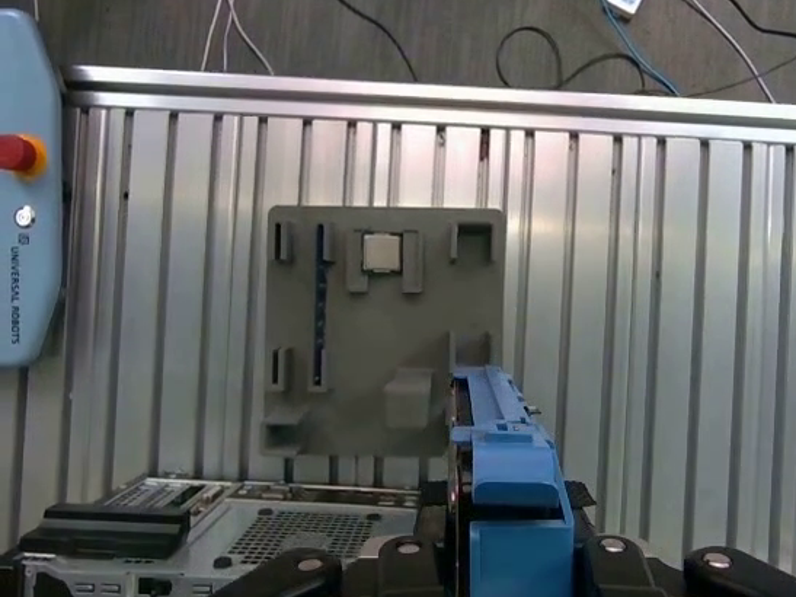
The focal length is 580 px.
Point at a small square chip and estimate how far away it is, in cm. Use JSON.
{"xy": [381, 252], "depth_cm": 49.7}
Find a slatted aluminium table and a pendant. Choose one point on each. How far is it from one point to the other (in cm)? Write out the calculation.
Slatted aluminium table: at (699, 296), depth ≈ 52.0 cm
Pendant: at (22, 252), depth ≈ 47.2 cm
Difference in the image plane ≈ 57.9 cm
Depth difference = 52.0 - 47.2 = 4.8 cm
Total distance = √(difference in the image plane² + depth difference²) = √(57.9² + 4.8²) = 58.1 cm
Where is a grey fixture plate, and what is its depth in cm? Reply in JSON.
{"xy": [386, 412], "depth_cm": 36.7}
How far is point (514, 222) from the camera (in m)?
0.52
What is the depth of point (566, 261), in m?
0.52
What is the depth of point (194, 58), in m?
1.36
